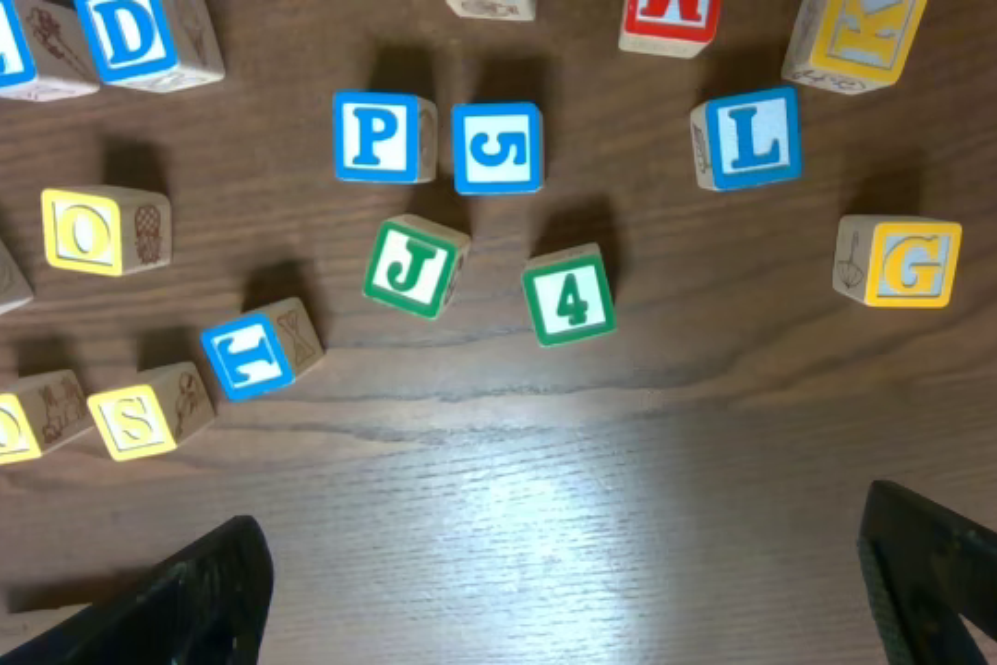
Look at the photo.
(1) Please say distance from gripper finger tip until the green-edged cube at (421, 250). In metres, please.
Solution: About 0.147 meters.
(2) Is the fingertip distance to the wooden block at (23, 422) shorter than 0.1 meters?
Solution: No.
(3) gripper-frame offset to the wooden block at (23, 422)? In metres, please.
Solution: 0.219 meters to the left / 0.067 meters down / 0.136 meters forward.
